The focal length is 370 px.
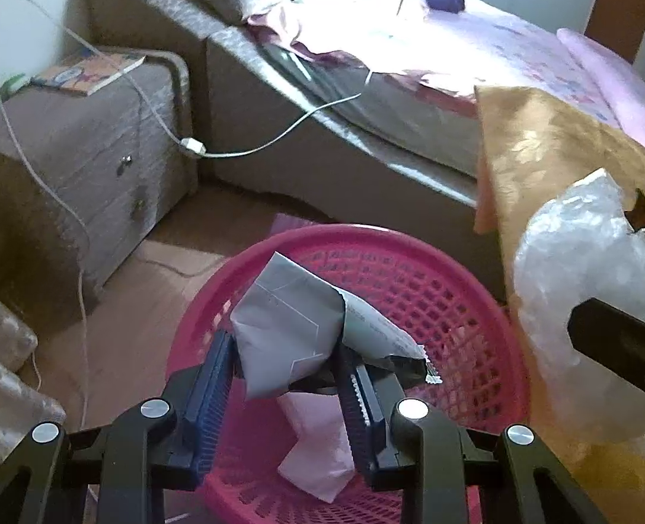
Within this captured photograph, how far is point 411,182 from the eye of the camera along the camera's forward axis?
78.2 centimetres

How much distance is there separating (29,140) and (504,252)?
70.9cm

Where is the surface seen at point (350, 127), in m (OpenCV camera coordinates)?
(0.068, -0.301, 0.782)

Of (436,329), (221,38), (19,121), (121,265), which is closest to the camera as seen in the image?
(436,329)

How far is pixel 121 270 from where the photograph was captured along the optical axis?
81.8 cm

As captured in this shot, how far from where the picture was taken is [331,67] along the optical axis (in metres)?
0.731

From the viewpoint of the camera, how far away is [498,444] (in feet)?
0.232

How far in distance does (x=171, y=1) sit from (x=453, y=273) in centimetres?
86.1

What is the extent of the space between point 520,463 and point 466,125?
0.783m

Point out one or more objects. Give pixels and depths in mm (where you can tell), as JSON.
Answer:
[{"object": "crumpled grey-white paper wrapper", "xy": [290, 326], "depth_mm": 112}, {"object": "nightstand", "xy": [73, 172], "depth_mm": 540}, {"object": "pink mesh basket", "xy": [482, 332]}, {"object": "bag", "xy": [595, 285]}, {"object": "bed", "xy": [340, 89], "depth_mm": 751}, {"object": "pale crumpled paper", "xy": [316, 457], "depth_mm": 301}]

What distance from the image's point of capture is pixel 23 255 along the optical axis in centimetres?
74.5

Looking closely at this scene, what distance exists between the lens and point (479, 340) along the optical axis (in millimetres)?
228

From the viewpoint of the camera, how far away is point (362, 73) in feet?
2.361

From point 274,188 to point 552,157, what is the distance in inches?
30.69

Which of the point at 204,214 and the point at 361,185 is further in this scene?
the point at 204,214

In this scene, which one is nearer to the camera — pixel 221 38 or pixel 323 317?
pixel 323 317

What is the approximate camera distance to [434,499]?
0.054m

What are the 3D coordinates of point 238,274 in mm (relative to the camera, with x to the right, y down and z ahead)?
(-51, 7, 218)
